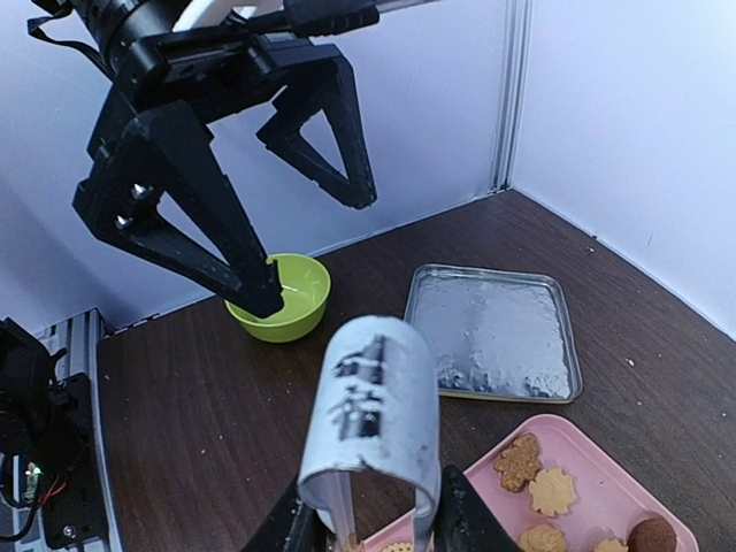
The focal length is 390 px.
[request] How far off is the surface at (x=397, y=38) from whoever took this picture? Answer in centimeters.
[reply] 46.6 centimeters.
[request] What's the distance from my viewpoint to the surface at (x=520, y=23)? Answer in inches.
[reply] 20.5 inches.
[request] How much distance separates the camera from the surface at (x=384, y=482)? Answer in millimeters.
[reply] 288 millimeters.
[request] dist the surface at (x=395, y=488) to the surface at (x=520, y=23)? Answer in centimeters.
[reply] 67.1 centimeters.
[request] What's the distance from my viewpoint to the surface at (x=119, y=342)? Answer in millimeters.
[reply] 401 millimeters.
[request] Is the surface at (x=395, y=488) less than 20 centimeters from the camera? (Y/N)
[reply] N.
